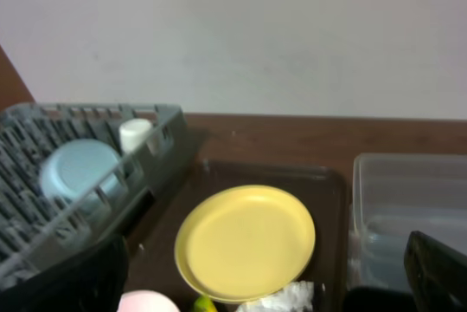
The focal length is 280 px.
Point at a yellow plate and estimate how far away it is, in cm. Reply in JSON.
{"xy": [245, 241], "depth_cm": 38.0}
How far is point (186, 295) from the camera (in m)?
0.33
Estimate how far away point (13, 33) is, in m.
0.78
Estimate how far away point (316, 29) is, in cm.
54.4
